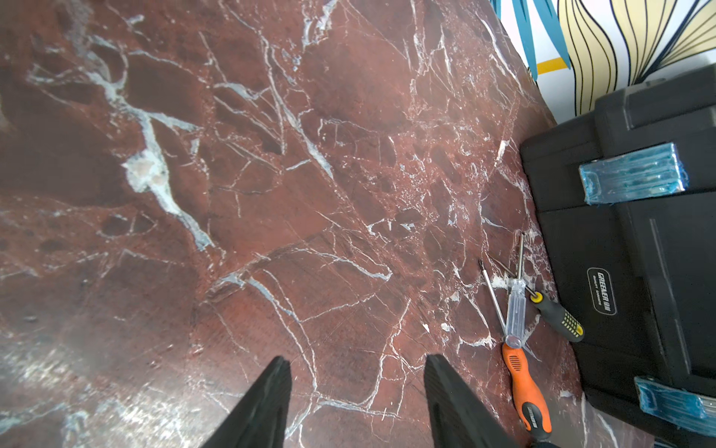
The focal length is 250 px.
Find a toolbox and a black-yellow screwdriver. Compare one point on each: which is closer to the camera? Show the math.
Toolbox: pixel (632, 254), depth ≈ 27.6 cm
Black-yellow screwdriver: pixel (560, 319), depth ≈ 32.5 cm
Comparison: 27.6 < 32.5
Answer: toolbox
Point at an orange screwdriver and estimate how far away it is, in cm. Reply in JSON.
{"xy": [530, 405], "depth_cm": 27.5}
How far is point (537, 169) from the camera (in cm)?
34.1
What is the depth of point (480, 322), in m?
0.284
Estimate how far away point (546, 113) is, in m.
0.412
